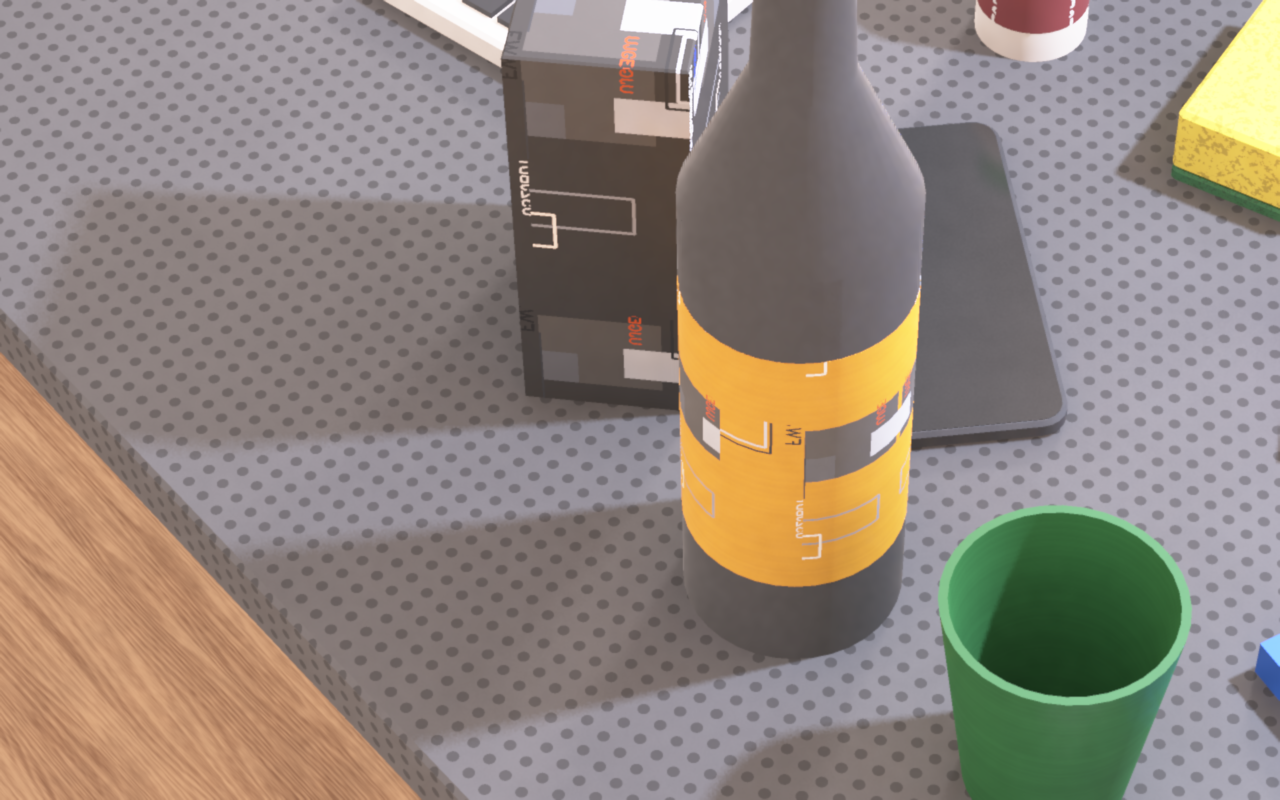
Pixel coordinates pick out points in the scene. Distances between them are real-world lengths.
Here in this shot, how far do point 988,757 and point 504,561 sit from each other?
199mm

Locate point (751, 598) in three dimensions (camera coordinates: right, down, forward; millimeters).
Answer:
(37, 66, 1092)

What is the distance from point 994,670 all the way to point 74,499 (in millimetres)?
1424

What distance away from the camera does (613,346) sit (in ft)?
3.821

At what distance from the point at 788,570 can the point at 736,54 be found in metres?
0.305

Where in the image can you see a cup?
[1060,638]

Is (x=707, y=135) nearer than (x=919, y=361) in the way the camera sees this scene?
Yes

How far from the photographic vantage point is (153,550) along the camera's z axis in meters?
2.364

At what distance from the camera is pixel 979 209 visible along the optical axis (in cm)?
123.9

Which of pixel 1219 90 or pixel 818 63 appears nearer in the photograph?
pixel 818 63

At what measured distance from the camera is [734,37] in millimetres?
1317

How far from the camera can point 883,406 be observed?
1030mm

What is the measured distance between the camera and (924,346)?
1194mm

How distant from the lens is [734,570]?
1085 mm

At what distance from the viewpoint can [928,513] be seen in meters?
1.153

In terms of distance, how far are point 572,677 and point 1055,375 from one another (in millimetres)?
214

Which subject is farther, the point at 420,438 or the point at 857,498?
the point at 420,438

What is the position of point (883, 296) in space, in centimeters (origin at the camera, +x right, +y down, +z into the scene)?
(7.3, -3.1, 98.9)
